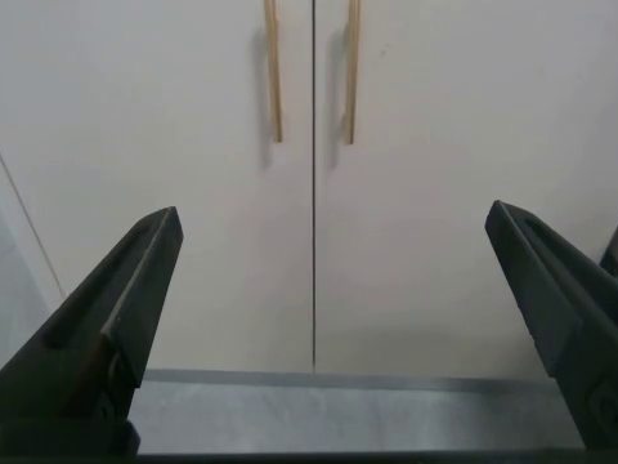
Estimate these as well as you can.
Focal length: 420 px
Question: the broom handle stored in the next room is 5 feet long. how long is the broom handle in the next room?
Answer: the broom handle is 5 feet long.

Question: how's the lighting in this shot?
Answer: it's fairly dim and muted, with soft shadows on the doors.

Question: Need the camera-distance difference: the spot at <31, 268> minus the white cabinet doors near <313, 181>. Report lengths in cm. Round it. Digits only.
Answer: 9

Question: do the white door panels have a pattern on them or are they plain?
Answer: they're plain and smooth with no pattern.

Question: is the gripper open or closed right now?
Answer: the gripper is open, with its two fingers spread wide apart.

